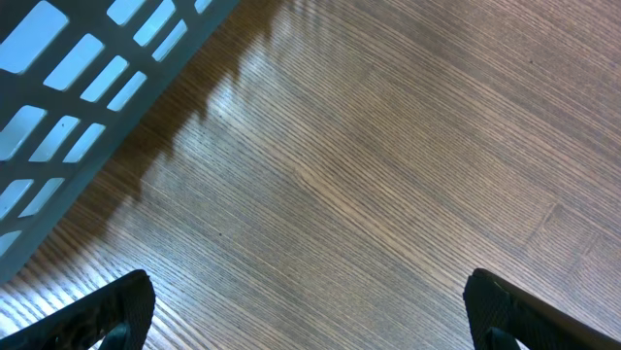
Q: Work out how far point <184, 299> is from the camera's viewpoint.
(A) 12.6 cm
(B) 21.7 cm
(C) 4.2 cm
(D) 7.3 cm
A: (B) 21.7 cm
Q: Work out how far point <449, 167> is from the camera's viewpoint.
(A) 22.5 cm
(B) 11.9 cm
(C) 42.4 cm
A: (A) 22.5 cm
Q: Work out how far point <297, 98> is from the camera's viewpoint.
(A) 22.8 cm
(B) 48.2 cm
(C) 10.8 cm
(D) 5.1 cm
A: (A) 22.8 cm
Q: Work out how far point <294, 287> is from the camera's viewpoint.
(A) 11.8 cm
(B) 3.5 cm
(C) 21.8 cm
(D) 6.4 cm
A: (C) 21.8 cm
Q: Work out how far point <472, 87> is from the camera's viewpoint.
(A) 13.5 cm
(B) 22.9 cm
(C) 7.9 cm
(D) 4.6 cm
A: (B) 22.9 cm
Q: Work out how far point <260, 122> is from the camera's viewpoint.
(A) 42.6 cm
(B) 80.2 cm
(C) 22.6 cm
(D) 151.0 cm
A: (C) 22.6 cm
